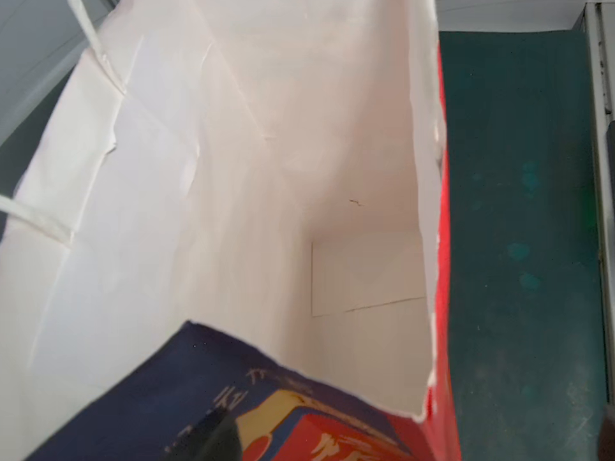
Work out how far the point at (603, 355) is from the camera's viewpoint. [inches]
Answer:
about 11.5 in
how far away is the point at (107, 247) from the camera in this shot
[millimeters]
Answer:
about 202 mm
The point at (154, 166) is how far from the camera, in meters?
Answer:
about 0.217 m
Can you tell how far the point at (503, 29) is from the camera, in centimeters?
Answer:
about 54.8 cm
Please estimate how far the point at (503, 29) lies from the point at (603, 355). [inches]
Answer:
about 17.5 in
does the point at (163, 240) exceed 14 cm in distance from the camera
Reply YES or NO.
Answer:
YES
